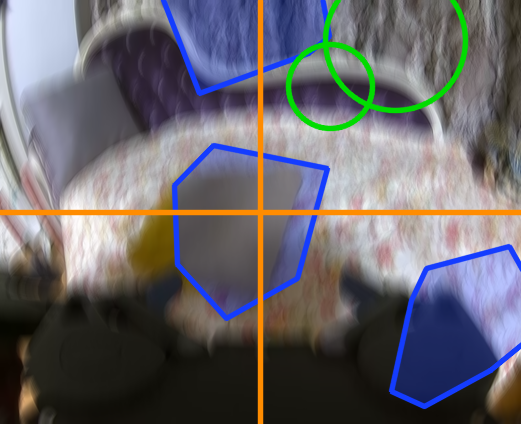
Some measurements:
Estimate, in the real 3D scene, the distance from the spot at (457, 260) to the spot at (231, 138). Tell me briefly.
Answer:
55.7 centimetres
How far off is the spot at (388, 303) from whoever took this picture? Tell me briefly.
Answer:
Roughly 7.4 centimetres.
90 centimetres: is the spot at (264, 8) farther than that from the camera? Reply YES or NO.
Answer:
NO
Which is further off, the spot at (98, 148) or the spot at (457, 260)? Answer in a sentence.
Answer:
It would be the spot at (98, 148).
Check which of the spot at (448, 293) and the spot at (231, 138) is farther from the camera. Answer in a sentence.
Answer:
That's the spot at (231, 138).
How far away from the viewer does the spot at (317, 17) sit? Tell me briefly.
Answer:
Roughly 49.7 centimetres.
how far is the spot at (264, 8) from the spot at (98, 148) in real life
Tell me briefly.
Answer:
~64.7 centimetres
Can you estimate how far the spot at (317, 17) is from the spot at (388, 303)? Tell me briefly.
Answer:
approx 72.3 centimetres
